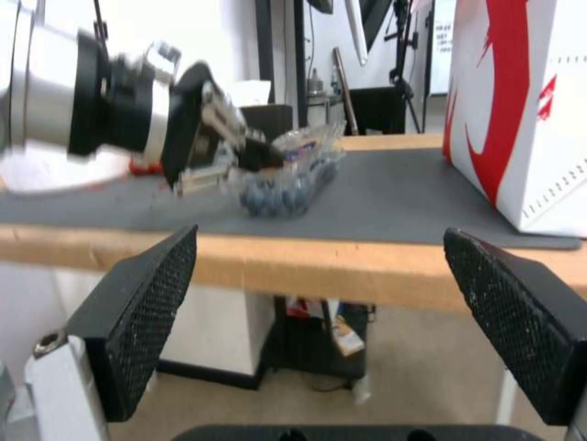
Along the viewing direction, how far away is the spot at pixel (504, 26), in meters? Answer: Around 0.250 m
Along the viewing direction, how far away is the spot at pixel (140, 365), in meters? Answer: Around 0.080 m
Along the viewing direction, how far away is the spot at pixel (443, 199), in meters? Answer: Around 0.324 m
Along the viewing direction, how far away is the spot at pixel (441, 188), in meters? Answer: Around 0.355 m
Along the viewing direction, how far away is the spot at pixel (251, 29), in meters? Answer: Around 1.039 m
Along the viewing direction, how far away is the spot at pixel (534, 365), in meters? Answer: Around 0.075 m
